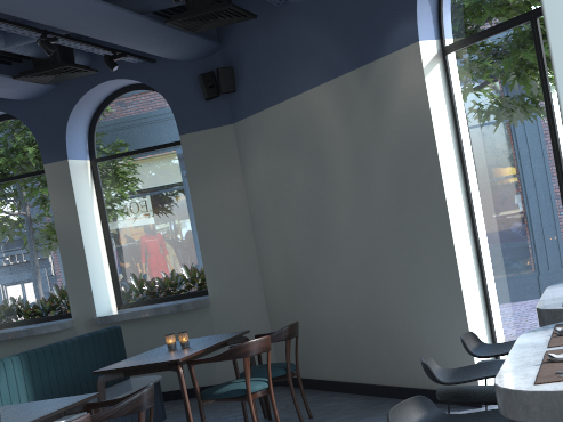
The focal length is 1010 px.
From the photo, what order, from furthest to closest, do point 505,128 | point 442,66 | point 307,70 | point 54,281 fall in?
1. point 54,281
2. point 307,70
3. point 442,66
4. point 505,128

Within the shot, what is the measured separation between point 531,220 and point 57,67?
5.07 m

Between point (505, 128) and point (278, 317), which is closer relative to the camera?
point (505, 128)

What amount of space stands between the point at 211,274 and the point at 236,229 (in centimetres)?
53

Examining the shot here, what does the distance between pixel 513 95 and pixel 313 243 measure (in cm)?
287

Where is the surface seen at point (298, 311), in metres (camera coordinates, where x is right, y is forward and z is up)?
(0.16, 9.57, -0.96)

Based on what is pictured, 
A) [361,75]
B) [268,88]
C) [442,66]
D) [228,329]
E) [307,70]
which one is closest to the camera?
[442,66]

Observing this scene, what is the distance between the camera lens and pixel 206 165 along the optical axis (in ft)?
33.9

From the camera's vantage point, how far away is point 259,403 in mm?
9291

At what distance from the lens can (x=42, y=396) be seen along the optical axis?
309 inches

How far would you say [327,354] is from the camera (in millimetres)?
9187

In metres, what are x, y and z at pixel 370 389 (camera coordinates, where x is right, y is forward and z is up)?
(0.76, 8.55, -1.52)

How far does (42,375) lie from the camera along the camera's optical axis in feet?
25.9

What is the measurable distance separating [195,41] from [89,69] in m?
1.22

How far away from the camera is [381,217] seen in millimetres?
8046

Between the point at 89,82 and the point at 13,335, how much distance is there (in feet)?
9.11

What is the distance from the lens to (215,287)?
34.0 feet

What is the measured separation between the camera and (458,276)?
23.8ft

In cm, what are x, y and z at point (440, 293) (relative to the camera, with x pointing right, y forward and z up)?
(118, 748, -62)

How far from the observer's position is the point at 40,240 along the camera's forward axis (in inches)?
453

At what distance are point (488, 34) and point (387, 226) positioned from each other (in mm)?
1807

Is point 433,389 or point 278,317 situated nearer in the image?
point 433,389
